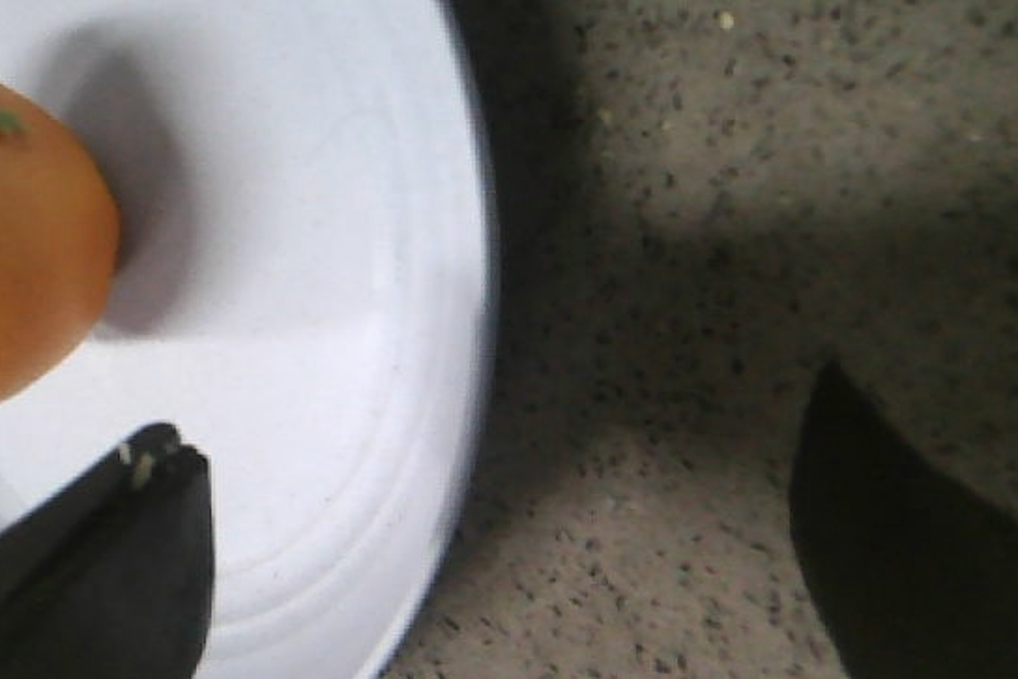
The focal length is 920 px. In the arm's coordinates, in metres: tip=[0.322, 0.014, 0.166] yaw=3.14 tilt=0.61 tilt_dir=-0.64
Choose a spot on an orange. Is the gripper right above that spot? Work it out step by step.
Orange: at (0, 217)
Spot straight below the gripper: (643, 406)
Gap right in the image ≈ -0.101 m
Gap up in the image ≈ 0.037 m
Image right, in the arm's axes = (cos(yaw), sin(yaw)) = (cos(3.14), sin(3.14)) = (-1.000, 0.002)
Image up, in the arm's axes = (-sin(yaw), cos(yaw)) = (-0.002, -1.000)
Move = gap right × image right + gap up × image up = -0.101 × (-1.000, 0.002) + 0.037 × (-0.002, -1.000) = (0.101, -0.037) m
Goal = tip + move = (0.322, 0.014) + (0.101, -0.037) = (0.423, -0.023) m
Length of the move = √(0.101² + (-0.037)²) = 0.108 m
Lined up (within 0.02 m)? 0.108 ≥ 0.02, so no
